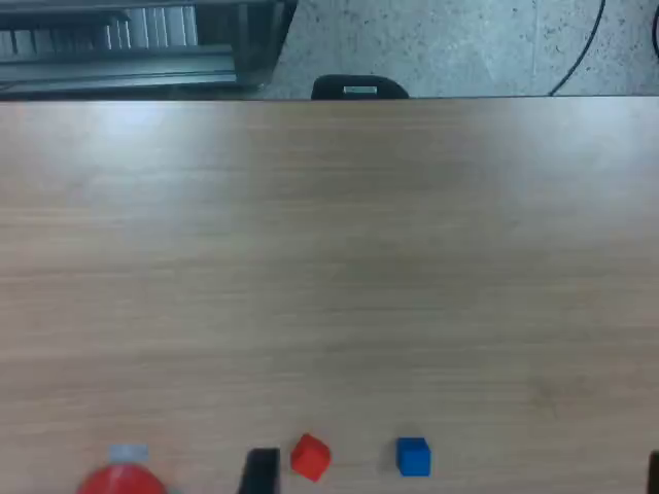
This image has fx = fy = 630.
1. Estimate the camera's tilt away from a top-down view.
11 degrees.
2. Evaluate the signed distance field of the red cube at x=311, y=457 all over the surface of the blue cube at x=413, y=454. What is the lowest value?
63 millimeters.
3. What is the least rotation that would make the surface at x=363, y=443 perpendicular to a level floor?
90 degrees.
